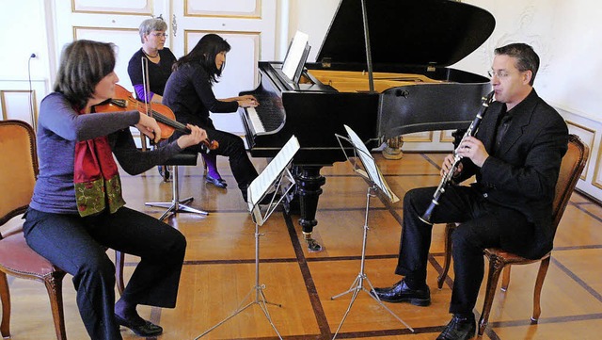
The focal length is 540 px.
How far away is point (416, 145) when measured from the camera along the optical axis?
5.90 metres

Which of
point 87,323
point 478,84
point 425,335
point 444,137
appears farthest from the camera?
point 444,137

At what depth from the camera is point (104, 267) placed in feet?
7.04

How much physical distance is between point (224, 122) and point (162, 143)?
72.6 inches

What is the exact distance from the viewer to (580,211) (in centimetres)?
446

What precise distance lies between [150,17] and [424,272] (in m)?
3.68

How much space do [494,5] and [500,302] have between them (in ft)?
11.4

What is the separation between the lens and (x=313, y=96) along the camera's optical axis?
313cm

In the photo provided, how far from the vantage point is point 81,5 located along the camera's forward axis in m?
5.06

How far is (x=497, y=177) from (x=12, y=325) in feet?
8.00

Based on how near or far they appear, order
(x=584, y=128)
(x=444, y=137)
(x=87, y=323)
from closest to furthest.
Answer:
(x=87, y=323)
(x=584, y=128)
(x=444, y=137)

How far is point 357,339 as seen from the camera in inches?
105

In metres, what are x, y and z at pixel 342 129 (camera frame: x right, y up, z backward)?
(0.25, 0.24, -3.23)

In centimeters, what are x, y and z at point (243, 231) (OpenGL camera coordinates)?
(-40, -43, -379)

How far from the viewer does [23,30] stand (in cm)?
506

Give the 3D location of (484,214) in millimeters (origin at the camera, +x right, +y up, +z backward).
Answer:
(924, -222, -2723)

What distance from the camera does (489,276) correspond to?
2.66 metres

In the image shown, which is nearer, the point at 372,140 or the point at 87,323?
the point at 87,323

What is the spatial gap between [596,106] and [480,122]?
2.49 m

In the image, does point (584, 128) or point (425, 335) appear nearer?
point (425, 335)

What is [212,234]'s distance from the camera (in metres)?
3.71

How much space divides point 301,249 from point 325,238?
25 centimetres

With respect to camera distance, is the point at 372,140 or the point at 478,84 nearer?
the point at 372,140
